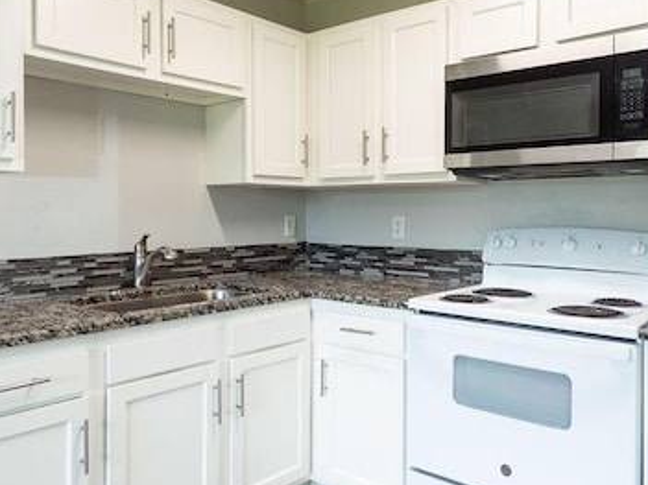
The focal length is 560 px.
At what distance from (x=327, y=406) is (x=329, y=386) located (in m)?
0.09

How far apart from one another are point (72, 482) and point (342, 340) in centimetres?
107

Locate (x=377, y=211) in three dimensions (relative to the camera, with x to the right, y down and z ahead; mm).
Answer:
(300, -173, 3052)

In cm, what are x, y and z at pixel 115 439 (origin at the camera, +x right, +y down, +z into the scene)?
(-65, 62, 186)

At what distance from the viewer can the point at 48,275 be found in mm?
2339

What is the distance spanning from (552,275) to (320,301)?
1.00 m

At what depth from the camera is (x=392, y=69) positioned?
253 centimetres

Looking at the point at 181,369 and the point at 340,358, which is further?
the point at 340,358

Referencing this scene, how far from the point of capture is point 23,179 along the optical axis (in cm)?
226

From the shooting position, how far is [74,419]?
1.77 m

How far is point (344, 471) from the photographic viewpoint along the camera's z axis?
2393 mm

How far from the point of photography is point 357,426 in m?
2.34

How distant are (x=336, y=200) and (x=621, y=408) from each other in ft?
6.50

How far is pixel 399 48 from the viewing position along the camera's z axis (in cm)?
250

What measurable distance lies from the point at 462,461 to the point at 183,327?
3.55ft

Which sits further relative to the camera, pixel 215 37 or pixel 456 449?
pixel 215 37

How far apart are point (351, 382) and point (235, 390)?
1.57ft

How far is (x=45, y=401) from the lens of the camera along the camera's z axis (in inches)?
66.9

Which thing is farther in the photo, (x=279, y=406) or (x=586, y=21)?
(x=279, y=406)

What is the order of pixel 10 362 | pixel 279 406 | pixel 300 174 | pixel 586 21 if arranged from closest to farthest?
pixel 10 362 → pixel 586 21 → pixel 279 406 → pixel 300 174

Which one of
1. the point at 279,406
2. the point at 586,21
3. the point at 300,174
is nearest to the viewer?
the point at 586,21

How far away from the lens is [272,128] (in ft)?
9.06

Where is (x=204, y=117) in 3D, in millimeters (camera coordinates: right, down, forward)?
(-600, -640, 2892)
